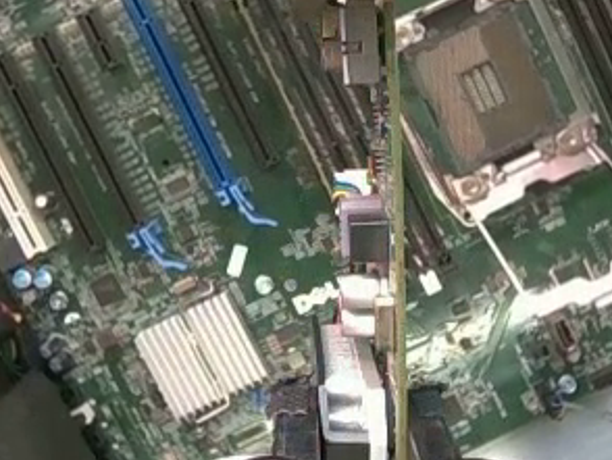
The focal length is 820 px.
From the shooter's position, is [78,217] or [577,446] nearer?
[78,217]

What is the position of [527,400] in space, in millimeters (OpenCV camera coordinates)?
(98, 75, 367)

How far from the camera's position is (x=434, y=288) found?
1.124ft

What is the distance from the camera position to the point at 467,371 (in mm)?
364

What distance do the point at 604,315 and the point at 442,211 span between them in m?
0.087

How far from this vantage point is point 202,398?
35.6 centimetres

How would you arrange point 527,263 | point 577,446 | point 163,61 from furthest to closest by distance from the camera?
point 577,446 → point 527,263 → point 163,61

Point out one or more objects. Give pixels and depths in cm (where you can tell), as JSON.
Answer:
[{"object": "small ribbed silver heat sink", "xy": [198, 354], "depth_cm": 35.4}, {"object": "processor socket", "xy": [490, 105], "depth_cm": 34.4}, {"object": "gpu", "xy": [361, 386]}, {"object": "motherboard", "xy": [167, 177], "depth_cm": 34.7}]

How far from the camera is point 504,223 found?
0.355 m

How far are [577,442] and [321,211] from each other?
0.161 meters

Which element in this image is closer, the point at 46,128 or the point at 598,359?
the point at 46,128

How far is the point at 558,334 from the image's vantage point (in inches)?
14.08

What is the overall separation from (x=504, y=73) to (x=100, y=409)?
22.5 cm

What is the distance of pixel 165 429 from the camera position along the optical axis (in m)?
0.363

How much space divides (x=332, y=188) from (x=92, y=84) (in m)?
0.109

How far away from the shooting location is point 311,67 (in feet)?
1.112

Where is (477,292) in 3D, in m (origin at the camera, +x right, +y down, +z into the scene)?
(0.074, 0.027, 0.358)

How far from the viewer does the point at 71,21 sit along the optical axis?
0.336 meters
